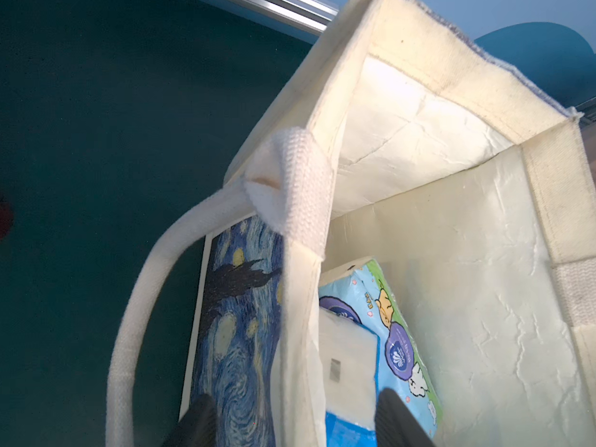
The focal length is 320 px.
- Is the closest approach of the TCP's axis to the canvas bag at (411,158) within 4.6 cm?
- Nope.
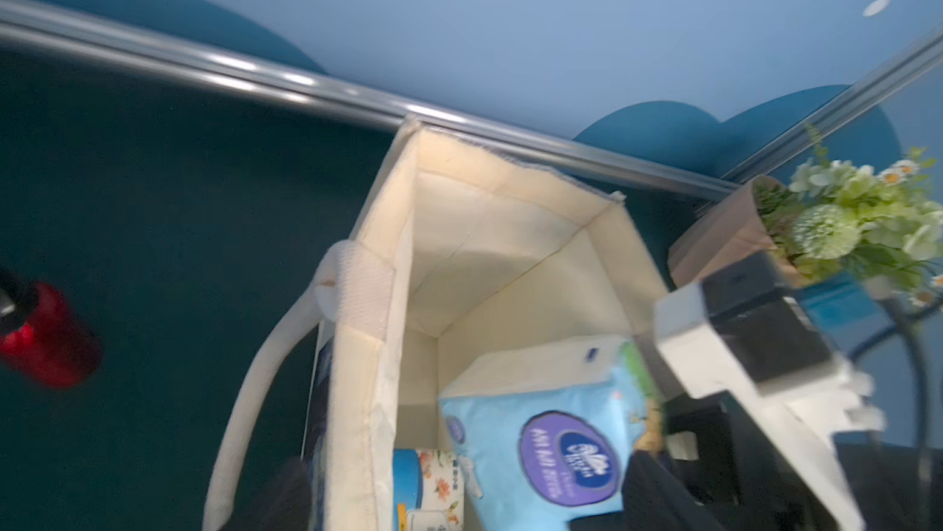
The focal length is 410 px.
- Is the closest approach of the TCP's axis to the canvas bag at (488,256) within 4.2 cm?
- Nope.
